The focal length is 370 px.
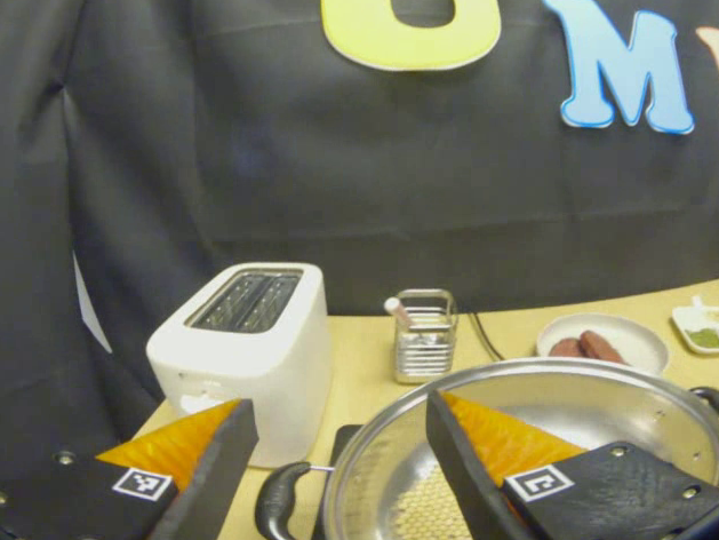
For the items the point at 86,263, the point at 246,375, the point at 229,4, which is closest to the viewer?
the point at 246,375

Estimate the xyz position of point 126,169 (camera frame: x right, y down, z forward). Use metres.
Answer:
(-0.427, -0.194, 0.546)

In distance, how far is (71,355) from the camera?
53.7 centimetres

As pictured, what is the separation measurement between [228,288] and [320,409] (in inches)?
7.06

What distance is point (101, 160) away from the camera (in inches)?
20.93

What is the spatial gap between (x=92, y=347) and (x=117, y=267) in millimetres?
217

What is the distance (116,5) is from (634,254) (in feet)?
3.99

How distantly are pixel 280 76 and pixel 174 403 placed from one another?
0.54 m

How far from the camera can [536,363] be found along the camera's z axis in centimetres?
27.4

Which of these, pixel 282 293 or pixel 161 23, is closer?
pixel 282 293

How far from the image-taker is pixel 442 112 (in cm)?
52.9

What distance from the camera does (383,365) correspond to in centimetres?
50.7

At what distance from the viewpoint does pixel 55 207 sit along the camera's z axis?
0.50 meters

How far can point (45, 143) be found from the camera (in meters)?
0.46

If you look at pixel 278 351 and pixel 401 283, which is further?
pixel 401 283

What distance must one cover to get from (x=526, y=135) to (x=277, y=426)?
0.60 meters

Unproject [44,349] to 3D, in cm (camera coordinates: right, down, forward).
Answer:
(-57.6, 19.8, 47.7)

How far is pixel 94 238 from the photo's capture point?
0.59 m

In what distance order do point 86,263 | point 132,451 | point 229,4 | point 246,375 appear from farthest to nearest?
point 86,263 → point 229,4 → point 246,375 → point 132,451

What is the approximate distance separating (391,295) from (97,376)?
0.64 m

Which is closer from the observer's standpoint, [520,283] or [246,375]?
[246,375]

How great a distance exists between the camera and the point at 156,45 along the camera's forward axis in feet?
1.50

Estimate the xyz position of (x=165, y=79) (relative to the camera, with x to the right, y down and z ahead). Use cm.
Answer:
(-34.0, -36.5, 48.8)
